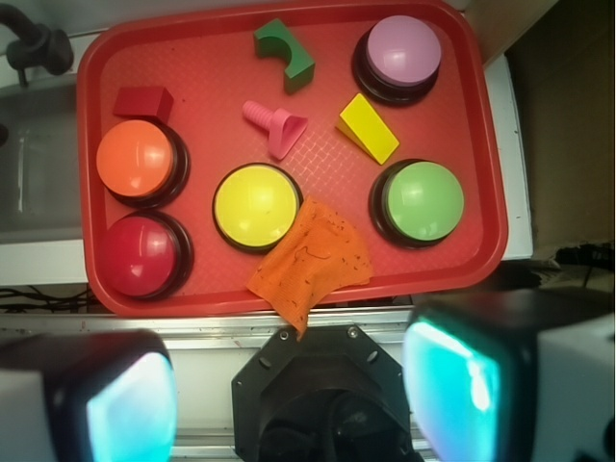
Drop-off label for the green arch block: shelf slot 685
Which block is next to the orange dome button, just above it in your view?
The red block
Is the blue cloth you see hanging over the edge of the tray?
The cloth is orange, not blue.
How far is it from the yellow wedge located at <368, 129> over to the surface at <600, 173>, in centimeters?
20.1 cm
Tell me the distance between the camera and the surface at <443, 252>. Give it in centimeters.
30.9 cm
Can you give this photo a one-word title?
Buttons
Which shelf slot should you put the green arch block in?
Shelf slot 685
